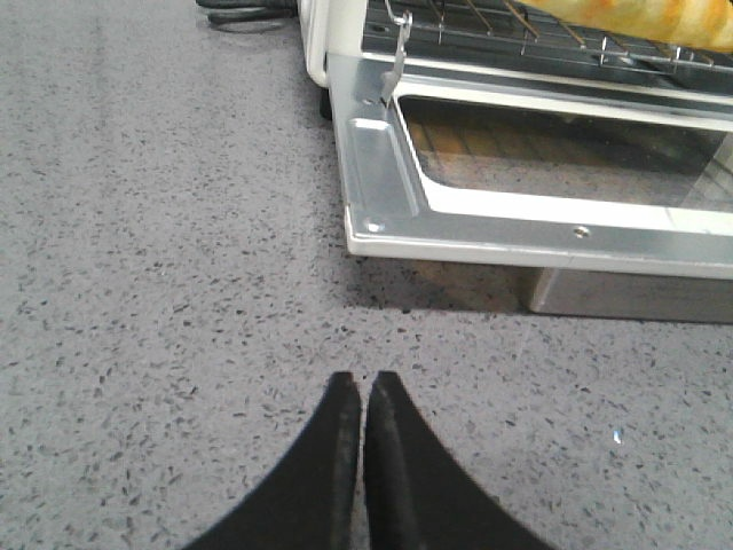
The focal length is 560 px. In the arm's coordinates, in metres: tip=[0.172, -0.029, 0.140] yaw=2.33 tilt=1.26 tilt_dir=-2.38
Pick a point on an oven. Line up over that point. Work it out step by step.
Oven: pixel (545, 166)
Spot straight below the gripper: (354, 516)
Error right in the picture ≈ 0.102 m
Error up in the picture ≈ 0.206 m
Picture right, in the arm's axes = (cos(yaw), sin(yaw)) = (cos(2.33), sin(2.33)) = (-0.688, 0.725)
Picture up, in the arm's axes = (-sin(yaw), cos(yaw)) = (-0.725, -0.688)
Move = error right × picture right + error up × picture up = 0.102 × (-0.688, 0.725) + 0.206 × (-0.725, -0.688) = (-0.220, -0.068) m
Target = tip + move = (0.172, -0.029) + (-0.220, -0.068) = (-0.048, -0.097) m
Distance to move = √((-0.220)² + (-0.068)²) = 0.230 m
Lined up before moving (within 0.02 m)? 0.230 ≥ 0.02, so no
